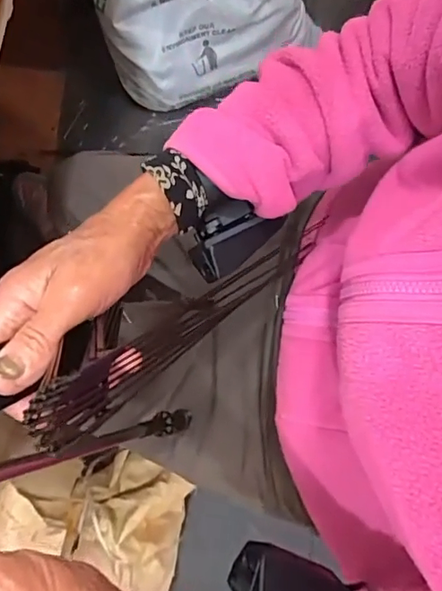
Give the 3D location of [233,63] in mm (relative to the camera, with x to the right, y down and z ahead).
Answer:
(29, -516, 1029)

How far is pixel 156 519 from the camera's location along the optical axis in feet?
2.850

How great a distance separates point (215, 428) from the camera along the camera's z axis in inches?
20.66

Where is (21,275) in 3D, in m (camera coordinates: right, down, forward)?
(-0.111, -0.015, 0.285)

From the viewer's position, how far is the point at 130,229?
300 mm

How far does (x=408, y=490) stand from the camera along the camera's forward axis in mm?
264

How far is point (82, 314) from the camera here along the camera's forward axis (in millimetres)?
280

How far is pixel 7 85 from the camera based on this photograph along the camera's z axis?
108.8 cm

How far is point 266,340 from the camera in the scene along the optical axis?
523 millimetres

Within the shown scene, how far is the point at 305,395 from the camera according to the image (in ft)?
1.351

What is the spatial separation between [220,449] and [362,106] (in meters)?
0.345

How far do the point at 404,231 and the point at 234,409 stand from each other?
1.013ft

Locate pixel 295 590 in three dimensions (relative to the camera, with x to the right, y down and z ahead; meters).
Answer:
(0.040, 0.149, 0.323)

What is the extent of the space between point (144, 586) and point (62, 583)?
2.205ft

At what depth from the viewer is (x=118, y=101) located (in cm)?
112.3
